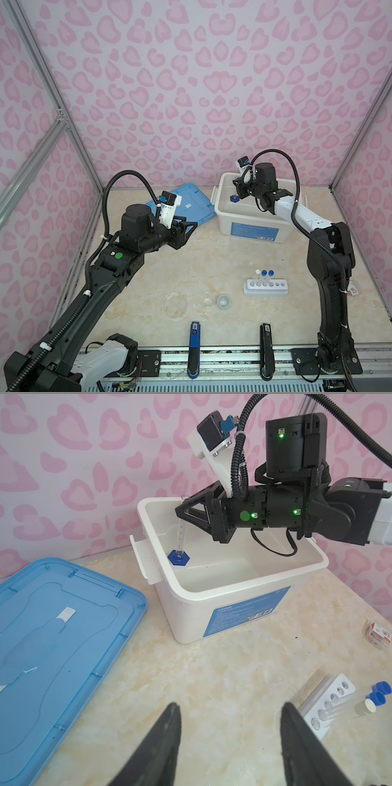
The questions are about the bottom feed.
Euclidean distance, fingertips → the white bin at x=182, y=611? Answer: 0.254 m
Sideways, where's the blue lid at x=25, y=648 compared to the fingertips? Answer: Left 0.323 m
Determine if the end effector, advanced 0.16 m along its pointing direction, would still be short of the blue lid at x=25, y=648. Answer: Yes
